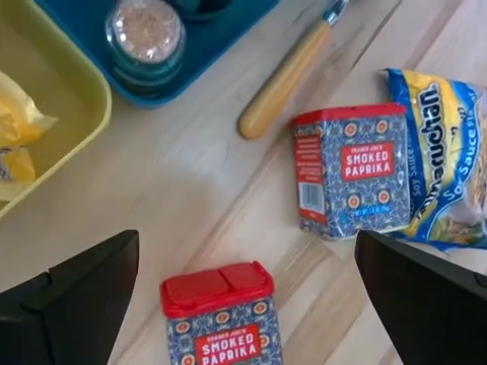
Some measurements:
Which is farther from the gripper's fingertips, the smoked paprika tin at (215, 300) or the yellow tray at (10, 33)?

The yellow tray.

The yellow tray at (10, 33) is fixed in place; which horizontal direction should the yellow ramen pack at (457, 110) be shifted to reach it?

Left.

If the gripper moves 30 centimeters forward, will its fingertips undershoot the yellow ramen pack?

No.

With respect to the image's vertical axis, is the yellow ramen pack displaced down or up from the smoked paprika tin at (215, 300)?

Up.

